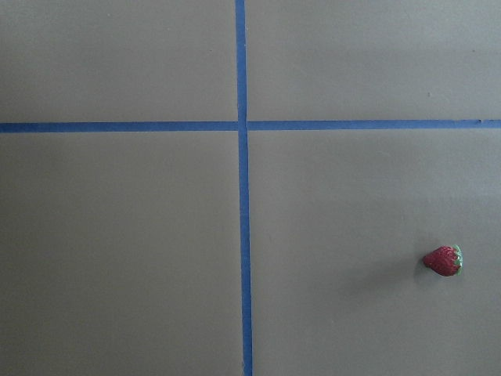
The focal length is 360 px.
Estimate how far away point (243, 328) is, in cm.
38.6
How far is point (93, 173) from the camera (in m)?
0.372
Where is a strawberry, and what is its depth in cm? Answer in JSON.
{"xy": [444, 260], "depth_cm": 37.6}
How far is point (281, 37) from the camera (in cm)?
38.6
